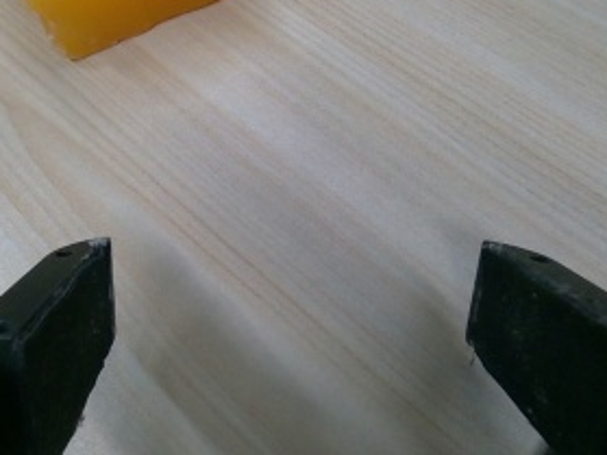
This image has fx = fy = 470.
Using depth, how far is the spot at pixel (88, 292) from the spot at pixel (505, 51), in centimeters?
about 13 centimeters
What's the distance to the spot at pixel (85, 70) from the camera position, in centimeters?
about 13 centimeters
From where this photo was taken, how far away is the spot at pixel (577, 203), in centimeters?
about 13 centimeters
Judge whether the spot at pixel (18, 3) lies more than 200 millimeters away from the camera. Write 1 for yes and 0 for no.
0
